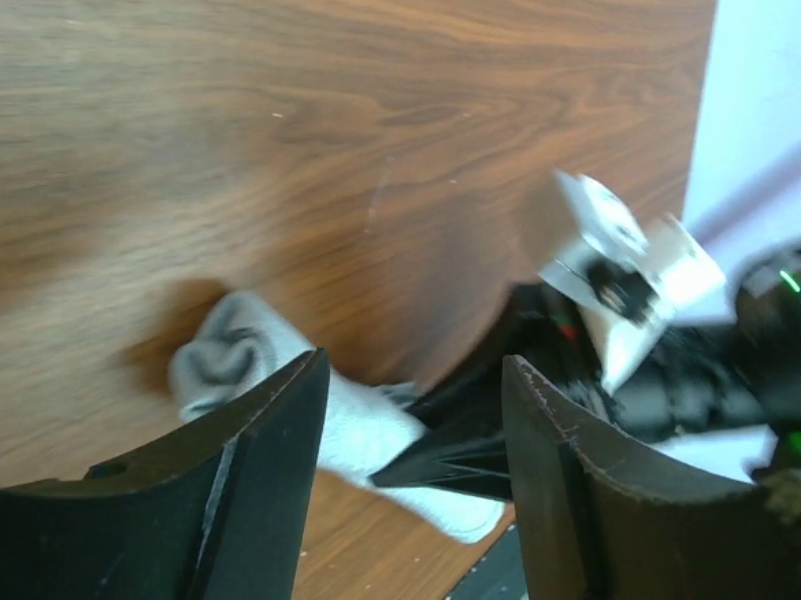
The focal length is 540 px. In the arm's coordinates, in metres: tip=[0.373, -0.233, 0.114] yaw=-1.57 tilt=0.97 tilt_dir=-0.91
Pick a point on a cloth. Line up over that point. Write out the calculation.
Cloth: at (244, 343)
Going straight down, the gripper lands at: (226, 283)
Error right in the image ~ -0.006 m, ignoring height (the point only appears right of the landing spot because of the viewpoint)
Error up in the image ~ -0.017 m
Image right, in the arm's axes = (cos(yaw), sin(yaw)) = (cos(-1.57), sin(-1.57)) = (0.001, -1.000)
Image up, in the arm's axes = (-sin(yaw), cos(yaw)) = (1.000, 0.001)
Move = error right * image right + error up * image up = -0.006 * (0.001, -1.000) + (-0.017) * (1.000, 0.001) = (-0.017, 0.006) m
New position = tip + move = (0.373, -0.233) + (-0.017, 0.006) = (0.356, -0.227) m
Distance to move = sqrt((-0.017)**2 + 0.006**2) = 0.018 m
Lined up to begin with (within 0.02 m)? 0.018 < 0.02, so yes
